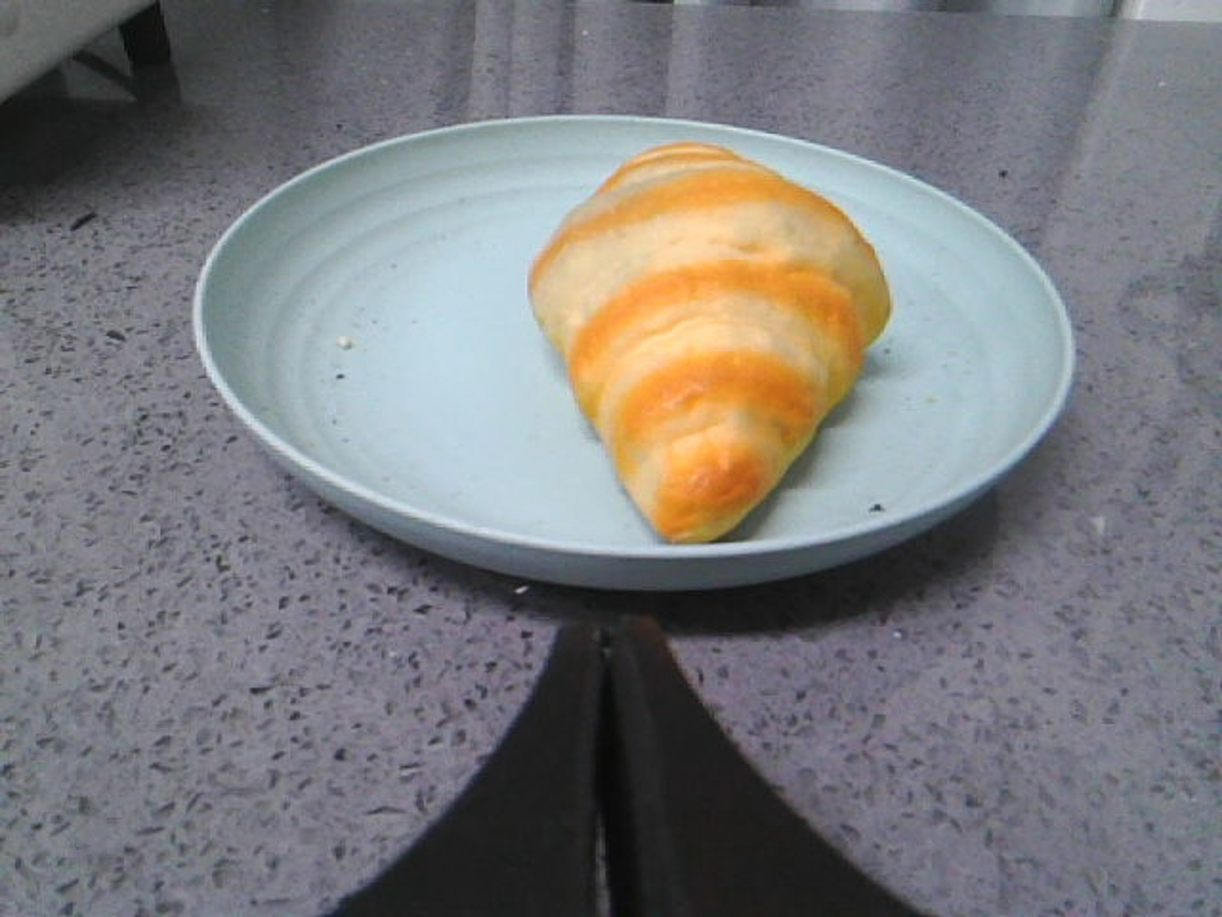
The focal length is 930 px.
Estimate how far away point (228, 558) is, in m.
0.18
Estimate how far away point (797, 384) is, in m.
0.19
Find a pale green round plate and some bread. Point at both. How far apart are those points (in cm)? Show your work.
Pale green round plate: pixel (342, 346), depth ≈ 23.6 cm
Bread: pixel (711, 329), depth ≈ 18.8 cm
Difference across the image ≈ 8.8 cm
Depth difference = 23.6 - 18.8 = 4.8 cm
Distance = √(difference across the image² + depth difference²) = √(8.8² + 4.8²) = 10.0 cm
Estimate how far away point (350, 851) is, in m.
0.14
